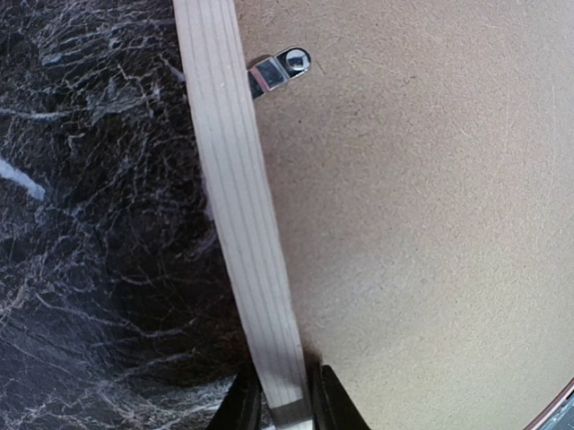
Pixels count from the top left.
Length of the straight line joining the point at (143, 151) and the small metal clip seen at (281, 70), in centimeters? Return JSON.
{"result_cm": 4.5}

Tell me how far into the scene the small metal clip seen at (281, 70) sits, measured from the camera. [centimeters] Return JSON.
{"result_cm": 7.8}

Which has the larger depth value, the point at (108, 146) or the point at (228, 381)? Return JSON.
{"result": "point at (228, 381)"}

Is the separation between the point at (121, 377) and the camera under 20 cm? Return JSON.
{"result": true}

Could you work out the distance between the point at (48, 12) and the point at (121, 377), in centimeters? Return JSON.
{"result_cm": 12.6}

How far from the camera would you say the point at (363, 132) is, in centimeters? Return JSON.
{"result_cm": 8.5}

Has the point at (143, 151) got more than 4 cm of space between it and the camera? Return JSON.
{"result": true}

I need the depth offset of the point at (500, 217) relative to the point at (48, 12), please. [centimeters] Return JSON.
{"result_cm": 3.7}

